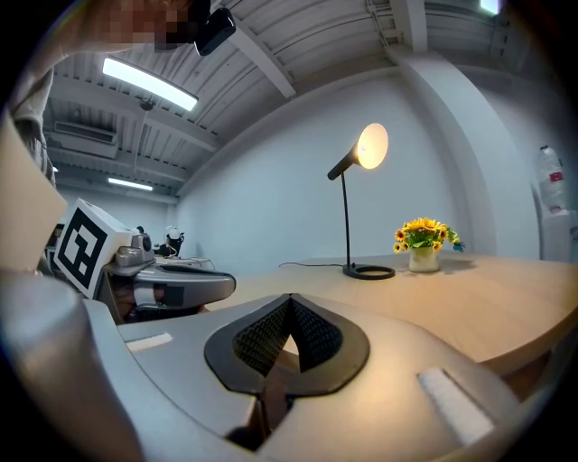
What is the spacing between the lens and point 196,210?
263.5 centimetres

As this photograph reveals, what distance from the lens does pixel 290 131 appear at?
4.675 ft

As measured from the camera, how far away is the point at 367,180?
0.94 m

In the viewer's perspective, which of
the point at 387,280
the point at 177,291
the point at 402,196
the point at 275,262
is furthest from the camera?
the point at 275,262

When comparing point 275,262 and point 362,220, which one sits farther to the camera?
point 275,262

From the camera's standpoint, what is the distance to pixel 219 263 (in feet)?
6.54

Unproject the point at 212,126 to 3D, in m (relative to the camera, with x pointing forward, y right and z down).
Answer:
(2.041, -1.464, -1.938)

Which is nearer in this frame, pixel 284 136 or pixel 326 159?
pixel 326 159

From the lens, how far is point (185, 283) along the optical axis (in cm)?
10.3

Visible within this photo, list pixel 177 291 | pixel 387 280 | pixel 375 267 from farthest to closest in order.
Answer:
pixel 375 267 > pixel 387 280 > pixel 177 291

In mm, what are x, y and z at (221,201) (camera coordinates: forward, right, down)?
(2059, -1099, -430)

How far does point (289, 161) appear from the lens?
1384 mm

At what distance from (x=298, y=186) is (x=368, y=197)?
25.68 inches

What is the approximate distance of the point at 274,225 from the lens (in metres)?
1.43

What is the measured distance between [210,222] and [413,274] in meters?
2.61

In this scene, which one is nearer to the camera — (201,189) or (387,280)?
(387,280)

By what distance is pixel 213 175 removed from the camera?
232.0cm

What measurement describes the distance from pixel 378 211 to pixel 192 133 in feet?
9.93

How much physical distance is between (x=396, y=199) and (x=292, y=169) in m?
1.01

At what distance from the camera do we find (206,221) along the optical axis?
2324 mm

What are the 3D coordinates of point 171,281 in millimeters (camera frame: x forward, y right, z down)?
(94, -105, 48)

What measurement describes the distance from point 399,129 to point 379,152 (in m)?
0.94

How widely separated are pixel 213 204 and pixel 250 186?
0.99 meters
